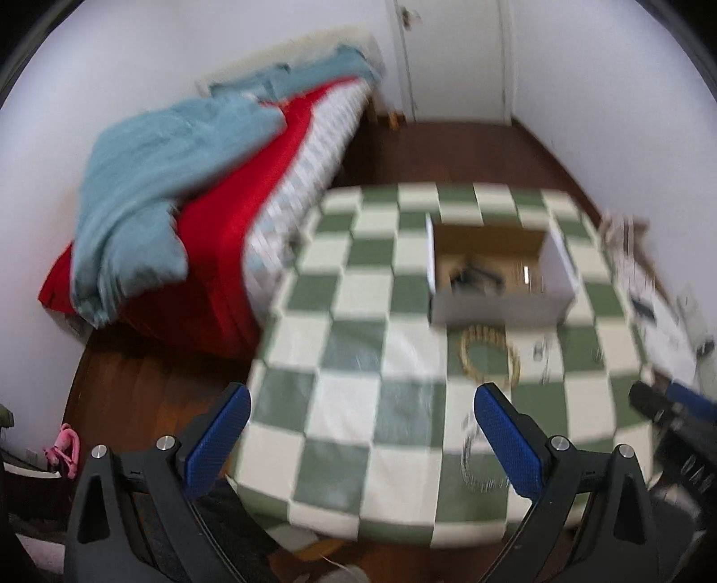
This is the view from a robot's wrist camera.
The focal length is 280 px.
est. distance pixel (459, 327) to the bed at (201, 202) (mm) ... 591
the bed at (201, 202) depth from viewpoint (mm) ... 526
pixel (460, 432) to pixel (329, 158) dist (mm) ... 726
pixel (319, 391) z-depth (mm) ... 298
